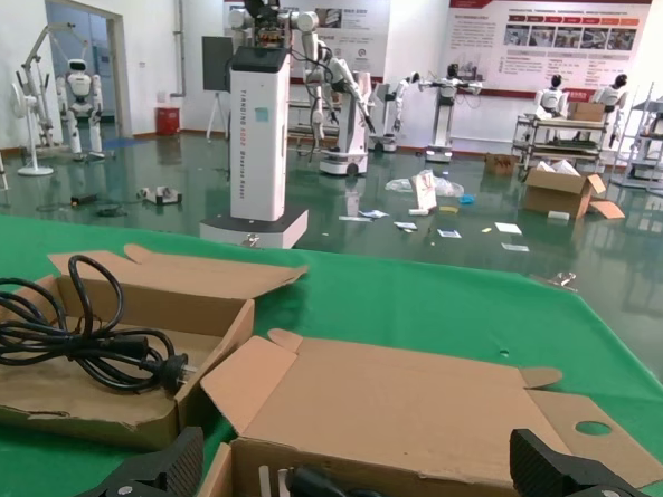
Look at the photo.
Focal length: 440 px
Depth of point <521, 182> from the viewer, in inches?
219.8
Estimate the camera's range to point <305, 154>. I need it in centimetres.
622.1
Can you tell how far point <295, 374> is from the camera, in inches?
15.7
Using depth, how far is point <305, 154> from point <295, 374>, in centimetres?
600.7
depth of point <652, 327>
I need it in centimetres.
224.0
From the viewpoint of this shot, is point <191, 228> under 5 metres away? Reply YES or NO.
YES
